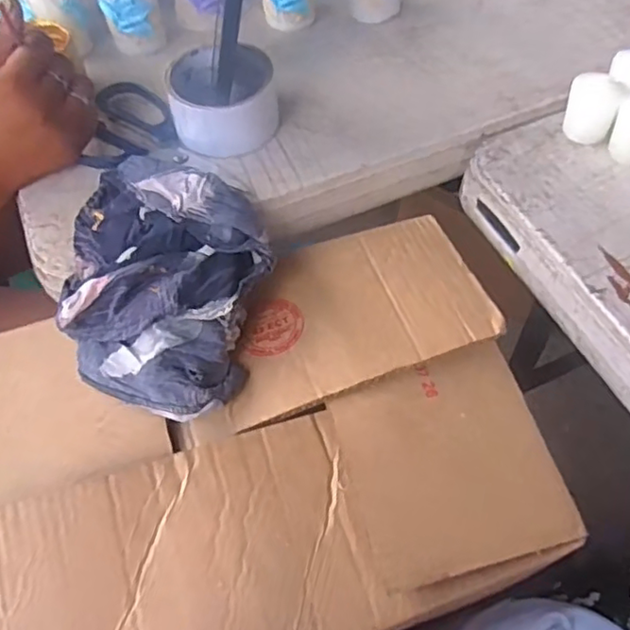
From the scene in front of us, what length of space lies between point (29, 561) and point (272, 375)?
0.17 m

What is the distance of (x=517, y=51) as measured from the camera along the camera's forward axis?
0.55 meters

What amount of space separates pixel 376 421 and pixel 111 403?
17.3 cm

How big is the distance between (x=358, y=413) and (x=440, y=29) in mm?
379

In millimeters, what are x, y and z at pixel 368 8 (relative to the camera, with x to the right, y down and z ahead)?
(50, -285, 569)

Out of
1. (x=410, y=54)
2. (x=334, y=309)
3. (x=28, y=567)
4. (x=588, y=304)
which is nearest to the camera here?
(x=28, y=567)

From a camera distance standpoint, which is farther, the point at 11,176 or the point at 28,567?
the point at 11,176

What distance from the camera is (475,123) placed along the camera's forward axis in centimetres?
49.9

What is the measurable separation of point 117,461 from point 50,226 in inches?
7.09

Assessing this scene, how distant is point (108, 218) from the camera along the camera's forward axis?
43.5 cm

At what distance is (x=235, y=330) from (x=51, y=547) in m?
0.16

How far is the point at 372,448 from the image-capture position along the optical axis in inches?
15.65

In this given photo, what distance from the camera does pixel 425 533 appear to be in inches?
14.33

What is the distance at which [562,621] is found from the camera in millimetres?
436

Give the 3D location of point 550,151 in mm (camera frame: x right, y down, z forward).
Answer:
(183, -127, 478)

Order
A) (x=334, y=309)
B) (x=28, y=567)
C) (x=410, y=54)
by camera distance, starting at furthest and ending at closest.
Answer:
1. (x=410, y=54)
2. (x=334, y=309)
3. (x=28, y=567)

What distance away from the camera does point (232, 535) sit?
37.6 centimetres

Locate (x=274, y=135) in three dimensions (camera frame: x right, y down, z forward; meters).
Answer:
(-0.032, -0.143, 0.495)

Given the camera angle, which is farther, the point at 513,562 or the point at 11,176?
the point at 11,176

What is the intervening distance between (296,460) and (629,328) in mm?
223

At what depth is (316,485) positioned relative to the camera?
0.39 meters

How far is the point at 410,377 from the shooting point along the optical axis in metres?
0.42

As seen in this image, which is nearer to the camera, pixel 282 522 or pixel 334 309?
pixel 282 522
